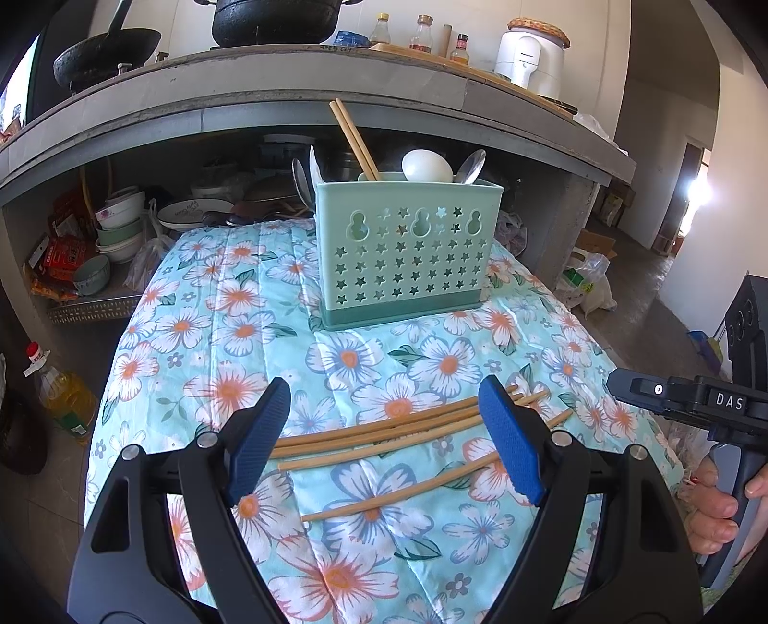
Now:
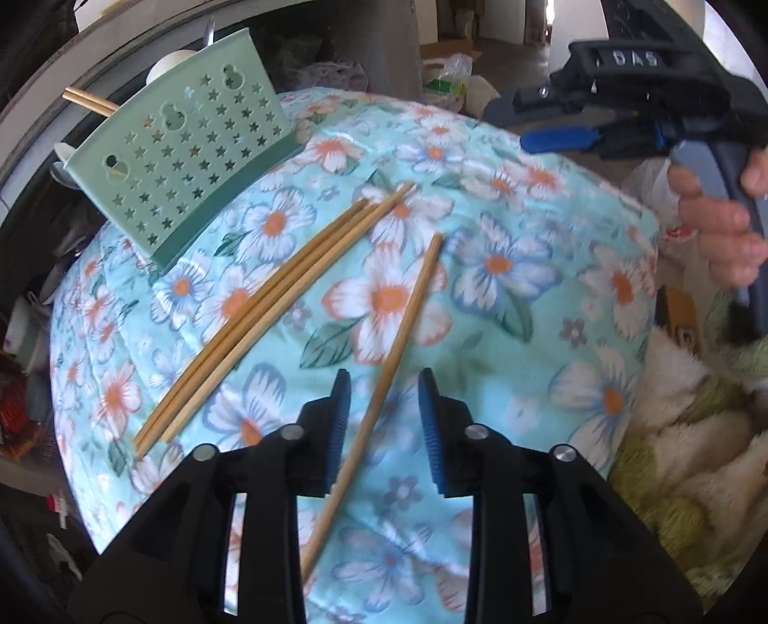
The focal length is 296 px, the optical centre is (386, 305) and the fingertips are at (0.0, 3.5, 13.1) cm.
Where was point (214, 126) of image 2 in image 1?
[440, 253]
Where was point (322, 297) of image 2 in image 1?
[464, 442]
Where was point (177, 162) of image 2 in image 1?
[400, 260]
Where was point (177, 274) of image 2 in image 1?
[348, 345]
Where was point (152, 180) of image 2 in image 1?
[375, 259]
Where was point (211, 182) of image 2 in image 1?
[411, 291]
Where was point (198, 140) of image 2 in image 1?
[425, 255]
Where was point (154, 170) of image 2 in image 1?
[381, 252]
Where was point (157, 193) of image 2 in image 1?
[371, 270]
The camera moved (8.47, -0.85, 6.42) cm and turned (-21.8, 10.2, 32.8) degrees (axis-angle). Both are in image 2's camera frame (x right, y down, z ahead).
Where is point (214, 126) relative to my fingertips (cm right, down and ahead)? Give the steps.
Same point in image 1: (440, 253)
Lens distortion: too large to triangulate
Depth by eye ≈ 18.1 cm
Right of the camera ≈ -14.2 cm
Down from the camera ≈ -14.8 cm
From the fingertips = (right, down, depth) - fingertips = (-14.2, -14.8, 18.1) - (0.0, 3.5, 13.1) = (-14.2, -18.3, 5.0) cm
Would closing now pinch that exact spot? no
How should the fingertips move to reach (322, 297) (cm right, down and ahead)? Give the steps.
Same point in image 1: (464, 442)
Lens distortion: too large to triangulate
Depth by eye ≈ 16.8 cm
Right of the camera = (x - centre x) * depth / focal length = (322 - 386) * 16.8 / 296 = -3.6 cm
Down from the camera = (y - centre y) * depth / focal length = (297 - 305) * 16.8 / 296 = -0.5 cm
From the fingertips = (right, down, depth) - fingertips = (-3.6, -0.5, 16.8) - (0.0, 3.5, 13.1) = (-3.6, -4.0, 3.7) cm
Would closing now pinch that exact spot? no
